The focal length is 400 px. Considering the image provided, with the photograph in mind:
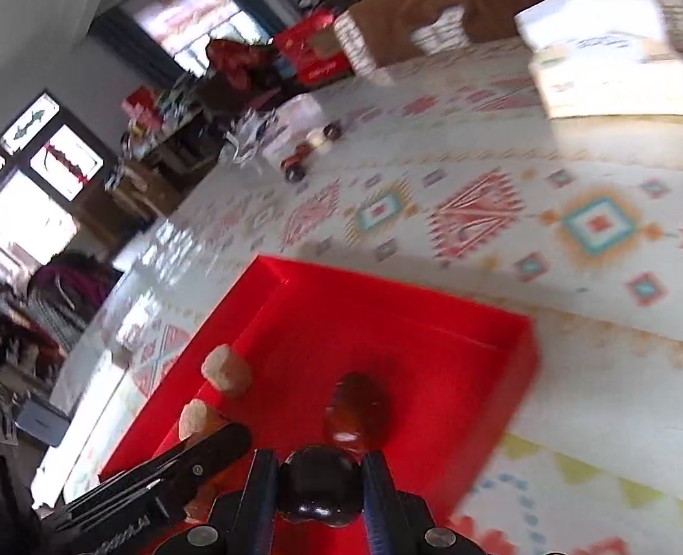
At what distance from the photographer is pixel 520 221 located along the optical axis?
24.4 centimetres

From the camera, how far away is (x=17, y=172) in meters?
3.654

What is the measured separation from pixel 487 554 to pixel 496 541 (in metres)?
0.088

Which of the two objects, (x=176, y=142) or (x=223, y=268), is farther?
(x=176, y=142)

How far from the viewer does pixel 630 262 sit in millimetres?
178

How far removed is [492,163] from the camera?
304 mm

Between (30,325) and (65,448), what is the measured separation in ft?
11.611

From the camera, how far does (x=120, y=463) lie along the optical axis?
262 millimetres

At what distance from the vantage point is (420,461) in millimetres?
169

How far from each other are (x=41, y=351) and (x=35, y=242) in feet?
6.649

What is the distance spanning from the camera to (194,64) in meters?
5.106

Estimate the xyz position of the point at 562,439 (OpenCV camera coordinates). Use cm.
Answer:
(9.8, 6.5, 14.2)

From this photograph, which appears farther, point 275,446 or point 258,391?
point 258,391

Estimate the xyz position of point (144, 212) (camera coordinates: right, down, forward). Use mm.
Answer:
(-2311, -858, 4313)

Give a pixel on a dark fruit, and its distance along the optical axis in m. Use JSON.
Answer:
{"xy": [319, 487], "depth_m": 0.096}

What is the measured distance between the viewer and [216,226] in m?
0.559

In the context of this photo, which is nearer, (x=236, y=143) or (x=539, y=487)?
(x=539, y=487)

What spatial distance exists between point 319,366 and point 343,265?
95 millimetres
